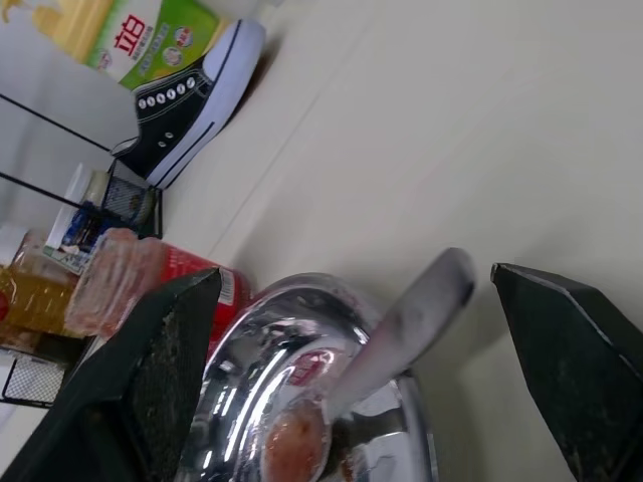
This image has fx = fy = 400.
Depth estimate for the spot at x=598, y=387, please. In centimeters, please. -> 6.3 cm.
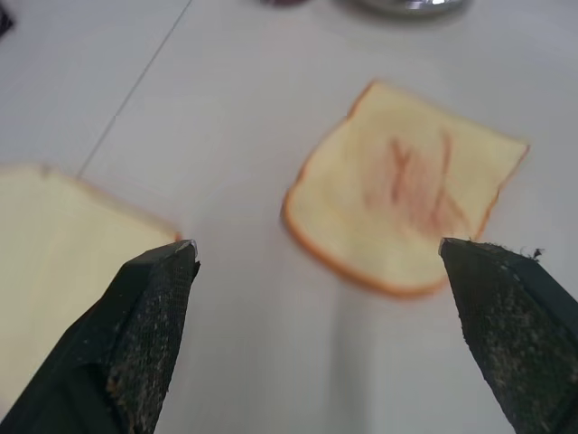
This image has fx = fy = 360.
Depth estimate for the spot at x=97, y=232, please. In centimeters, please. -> 19.4 cm.
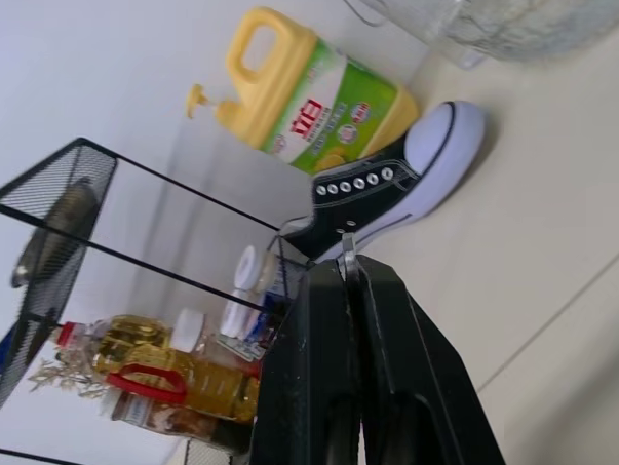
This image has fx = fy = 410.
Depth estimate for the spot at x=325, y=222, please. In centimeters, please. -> 45.2 cm.
